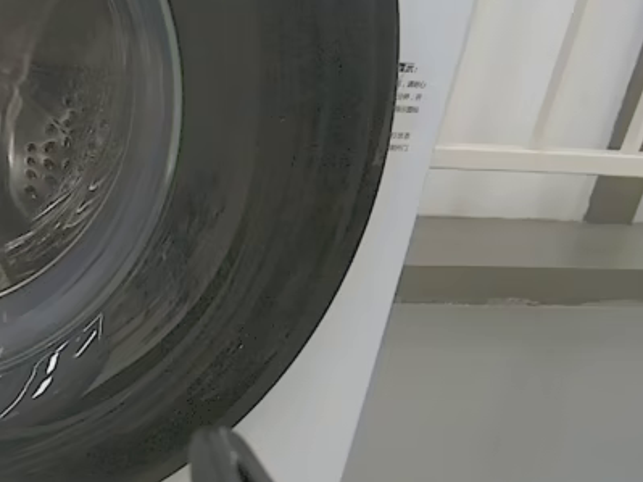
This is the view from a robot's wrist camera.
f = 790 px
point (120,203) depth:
0.379 metres
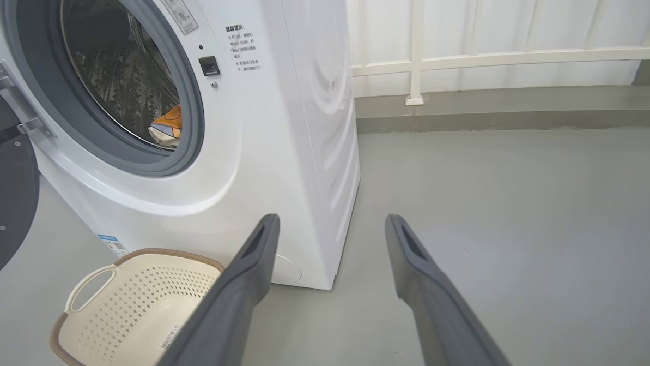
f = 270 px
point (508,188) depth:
0.668 metres
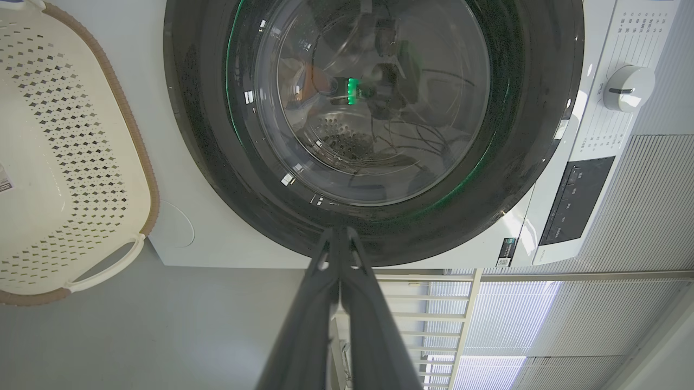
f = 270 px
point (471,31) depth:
0.267 metres
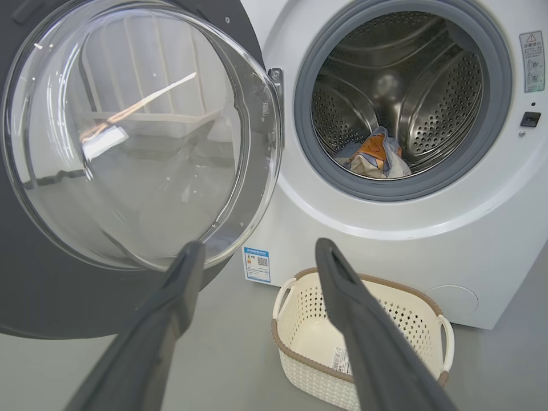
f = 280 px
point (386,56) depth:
0.600 metres
